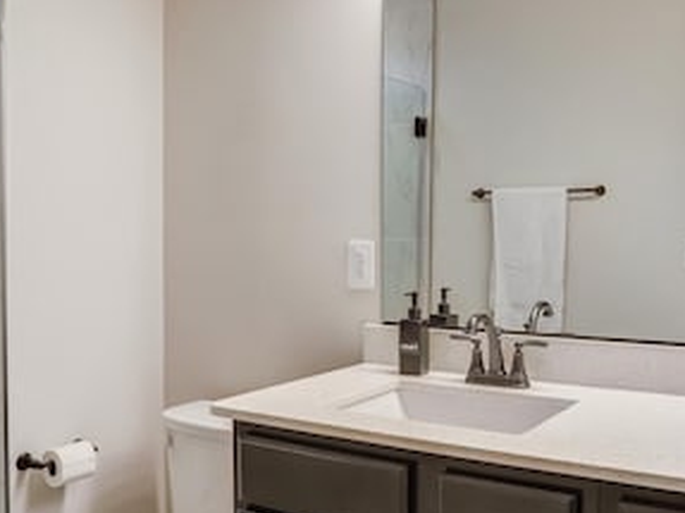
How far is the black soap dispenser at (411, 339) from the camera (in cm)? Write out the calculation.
Opposite edges: (414, 291), (413, 376)
Real size ~ 20.6 cm
Size in pixels = sqrt((414 - 413)**2 + (376 - 291)**2) = 85 px
Focal length ~ 760 px
Distance = focal length * real size / size in pixels = 760 * 20.6 / 85 = 184.2 cm
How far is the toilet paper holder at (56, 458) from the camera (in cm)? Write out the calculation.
Opposite edges: (16, 470), (98, 449)
Real size ~ 22.1 cm
Size in pixels = sqrt((98 - 16)**2 + (470 - 449)**2) = 85 px
Distance = focal length * real size / size in pixels = 760 * 22.1 / 85 = 197.6 cm
